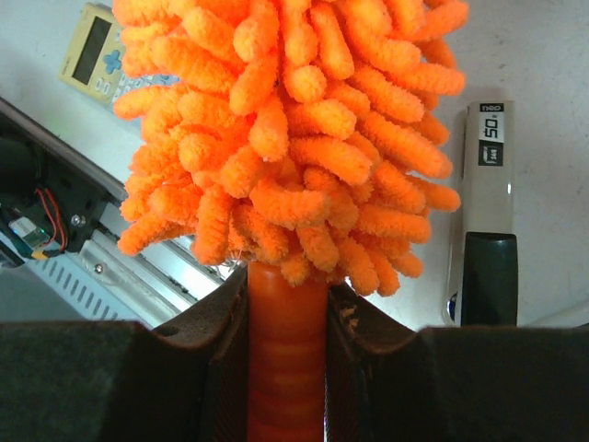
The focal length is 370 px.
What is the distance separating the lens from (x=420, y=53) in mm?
89

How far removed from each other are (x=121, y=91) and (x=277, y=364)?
0.992 feet

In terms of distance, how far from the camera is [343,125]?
0.083 m

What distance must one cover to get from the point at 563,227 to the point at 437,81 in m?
0.196

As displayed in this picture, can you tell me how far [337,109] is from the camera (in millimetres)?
83

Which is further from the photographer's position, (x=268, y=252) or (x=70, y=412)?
(x=268, y=252)

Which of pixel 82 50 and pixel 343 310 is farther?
pixel 82 50

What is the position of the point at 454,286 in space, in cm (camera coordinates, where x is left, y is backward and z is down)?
(-10.9, -24.6, 4.2)

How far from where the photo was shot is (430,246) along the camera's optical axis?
25.6 centimetres

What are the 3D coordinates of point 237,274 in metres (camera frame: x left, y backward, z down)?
(0.020, -0.130, 0.018)

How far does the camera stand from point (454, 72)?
96 mm

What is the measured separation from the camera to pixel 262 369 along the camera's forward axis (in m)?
0.106

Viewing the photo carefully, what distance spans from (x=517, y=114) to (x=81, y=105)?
14.85 inches

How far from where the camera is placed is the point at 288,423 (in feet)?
0.347

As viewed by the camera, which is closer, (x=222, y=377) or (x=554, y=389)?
(x=554, y=389)

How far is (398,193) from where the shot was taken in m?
0.095

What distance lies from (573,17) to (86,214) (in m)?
0.405
